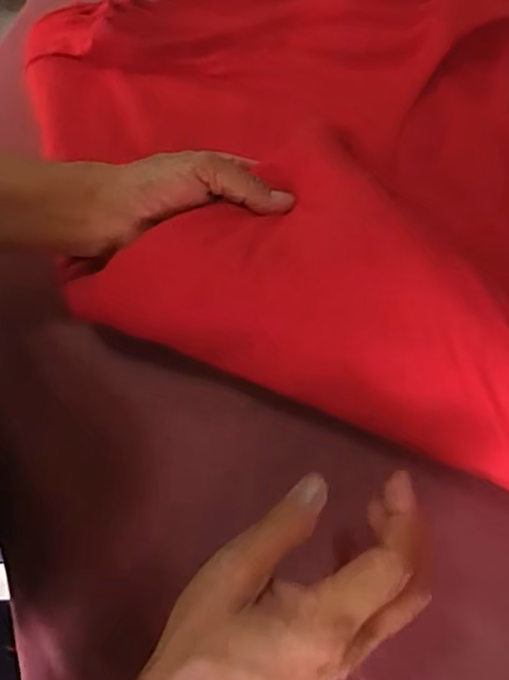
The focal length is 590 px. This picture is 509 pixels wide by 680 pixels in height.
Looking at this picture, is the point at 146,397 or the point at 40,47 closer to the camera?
the point at 146,397

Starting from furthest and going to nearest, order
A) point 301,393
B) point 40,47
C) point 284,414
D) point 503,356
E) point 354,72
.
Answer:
point 40,47, point 354,72, point 284,414, point 301,393, point 503,356

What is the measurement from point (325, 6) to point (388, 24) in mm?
54

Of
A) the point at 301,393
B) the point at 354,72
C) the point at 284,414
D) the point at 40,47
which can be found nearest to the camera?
the point at 301,393

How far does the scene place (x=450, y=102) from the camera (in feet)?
1.26

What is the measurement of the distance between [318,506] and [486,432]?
89 millimetres

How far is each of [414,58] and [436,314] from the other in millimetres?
221

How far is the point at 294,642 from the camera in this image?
246 millimetres

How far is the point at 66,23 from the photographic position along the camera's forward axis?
449 mm

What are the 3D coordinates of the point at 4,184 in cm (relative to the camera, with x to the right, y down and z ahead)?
(-14.8, -9.3, 34.4)

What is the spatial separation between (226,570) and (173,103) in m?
0.34

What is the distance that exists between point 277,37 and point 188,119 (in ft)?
0.30

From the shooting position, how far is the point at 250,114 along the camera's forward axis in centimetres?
42.8

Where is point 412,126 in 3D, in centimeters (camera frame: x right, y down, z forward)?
(10.6, -14.5, 38.5)

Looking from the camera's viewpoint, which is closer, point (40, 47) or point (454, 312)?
point (454, 312)

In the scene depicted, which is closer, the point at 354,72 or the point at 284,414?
the point at 284,414

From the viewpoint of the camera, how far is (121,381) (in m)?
0.41

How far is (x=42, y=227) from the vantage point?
0.35 meters

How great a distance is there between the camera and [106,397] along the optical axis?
40.6 cm

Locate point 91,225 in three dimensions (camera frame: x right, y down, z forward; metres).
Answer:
(-0.098, -0.070, 0.350)

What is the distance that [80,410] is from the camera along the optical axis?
40.7 cm

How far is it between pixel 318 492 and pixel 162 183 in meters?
0.19

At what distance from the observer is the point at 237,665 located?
9.75 inches
